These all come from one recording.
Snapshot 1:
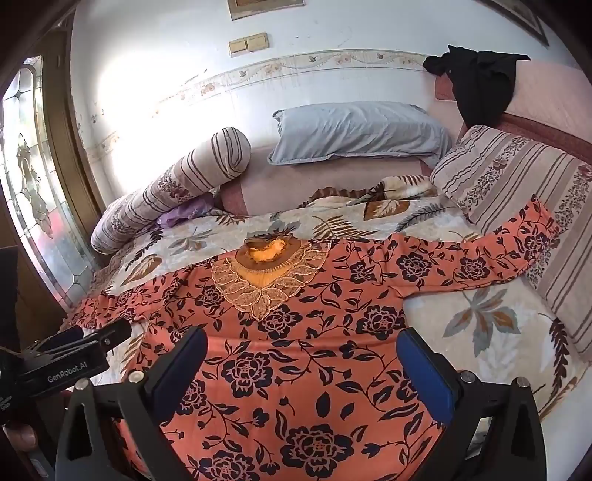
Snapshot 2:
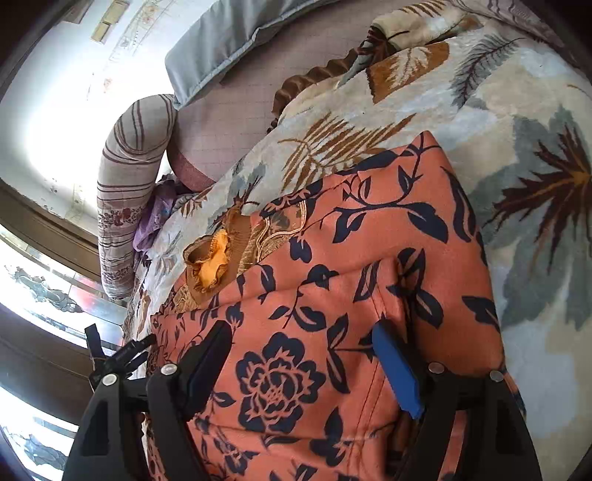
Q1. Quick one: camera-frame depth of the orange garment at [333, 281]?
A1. 14.0 cm

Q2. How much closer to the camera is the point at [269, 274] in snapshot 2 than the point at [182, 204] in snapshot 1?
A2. 51.3 cm

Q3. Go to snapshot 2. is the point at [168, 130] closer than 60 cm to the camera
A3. Yes

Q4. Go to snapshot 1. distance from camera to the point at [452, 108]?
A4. 59.5 cm

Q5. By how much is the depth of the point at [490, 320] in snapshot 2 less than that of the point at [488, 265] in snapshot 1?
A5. 27.6 cm

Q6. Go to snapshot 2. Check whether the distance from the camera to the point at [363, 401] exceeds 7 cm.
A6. Yes

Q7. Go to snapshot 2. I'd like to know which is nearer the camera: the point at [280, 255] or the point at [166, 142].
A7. The point at [280, 255]

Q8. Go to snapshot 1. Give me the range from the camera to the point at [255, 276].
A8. 47.9 cm

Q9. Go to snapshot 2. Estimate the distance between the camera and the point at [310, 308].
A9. 14.3 cm

